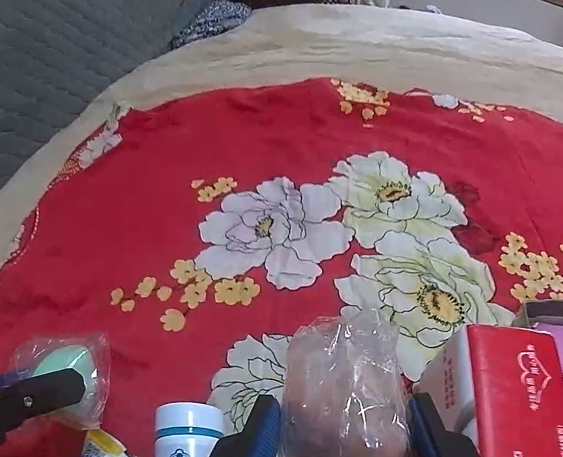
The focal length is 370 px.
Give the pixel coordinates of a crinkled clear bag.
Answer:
[349,423]

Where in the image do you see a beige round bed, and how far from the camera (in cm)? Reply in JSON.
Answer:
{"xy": [410, 39], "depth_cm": 97.1}

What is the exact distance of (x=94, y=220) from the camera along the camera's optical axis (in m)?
0.433

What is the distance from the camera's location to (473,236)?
1.117 feet

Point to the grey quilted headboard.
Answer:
(19, 57)

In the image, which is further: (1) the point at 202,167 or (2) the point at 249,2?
(2) the point at 249,2

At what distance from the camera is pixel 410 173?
0.419 metres

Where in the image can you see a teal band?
(179, 431)

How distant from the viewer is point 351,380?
99 mm

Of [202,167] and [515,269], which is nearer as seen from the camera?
[515,269]

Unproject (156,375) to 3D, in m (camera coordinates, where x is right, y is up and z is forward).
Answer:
(-0.103, -0.110, 0.265)

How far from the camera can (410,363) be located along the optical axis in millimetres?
243

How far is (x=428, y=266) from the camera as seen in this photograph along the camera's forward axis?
0.315m

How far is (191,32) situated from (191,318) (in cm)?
124.1

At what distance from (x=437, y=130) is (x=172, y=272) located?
1.316 feet

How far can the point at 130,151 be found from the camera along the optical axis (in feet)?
1.797

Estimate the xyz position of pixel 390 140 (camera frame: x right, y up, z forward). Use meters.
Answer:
(0.141, 0.122, 0.474)

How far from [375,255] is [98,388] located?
0.255 meters

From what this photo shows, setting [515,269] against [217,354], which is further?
[515,269]

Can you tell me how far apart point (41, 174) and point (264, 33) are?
0.776 metres

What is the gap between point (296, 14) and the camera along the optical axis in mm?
1294
